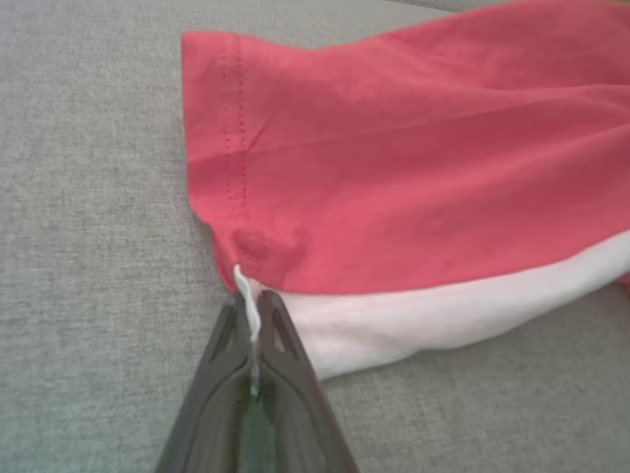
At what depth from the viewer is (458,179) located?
0.136 metres

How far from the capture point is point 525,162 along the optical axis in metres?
0.138

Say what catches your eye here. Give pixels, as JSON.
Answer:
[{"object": "white band", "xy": [457, 309]}]

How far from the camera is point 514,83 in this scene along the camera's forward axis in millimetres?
174

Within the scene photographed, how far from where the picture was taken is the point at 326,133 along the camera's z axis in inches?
5.03

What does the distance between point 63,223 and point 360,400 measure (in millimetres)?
94

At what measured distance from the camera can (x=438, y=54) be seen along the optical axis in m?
0.173

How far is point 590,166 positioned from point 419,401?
0.097m

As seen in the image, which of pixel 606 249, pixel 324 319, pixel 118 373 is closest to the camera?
pixel 118 373

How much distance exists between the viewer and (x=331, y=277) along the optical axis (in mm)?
112

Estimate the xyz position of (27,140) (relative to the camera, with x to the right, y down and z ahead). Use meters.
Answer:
(-0.093, -0.032, 0.113)

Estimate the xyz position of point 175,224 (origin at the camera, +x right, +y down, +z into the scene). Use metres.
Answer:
(-0.041, -0.004, 0.110)

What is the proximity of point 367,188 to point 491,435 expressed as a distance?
0.261 ft

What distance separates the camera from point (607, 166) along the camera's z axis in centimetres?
14.1

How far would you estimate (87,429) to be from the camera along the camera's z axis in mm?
72

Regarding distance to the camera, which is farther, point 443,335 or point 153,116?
point 153,116

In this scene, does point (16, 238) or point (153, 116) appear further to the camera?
point (153, 116)

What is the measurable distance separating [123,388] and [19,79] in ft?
0.414
